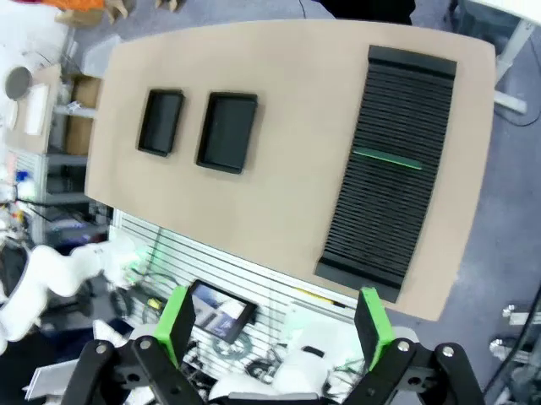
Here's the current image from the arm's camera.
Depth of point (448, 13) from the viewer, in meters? Roughly 1.128 meters.
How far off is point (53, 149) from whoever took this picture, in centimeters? Roughly 198.2 centimeters.
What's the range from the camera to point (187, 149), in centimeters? Roughly 78.0 centimeters.
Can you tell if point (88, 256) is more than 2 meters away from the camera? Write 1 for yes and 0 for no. 0
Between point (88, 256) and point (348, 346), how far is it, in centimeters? Roughly 87.6 centimeters.
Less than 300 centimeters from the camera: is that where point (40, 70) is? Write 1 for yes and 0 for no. 1
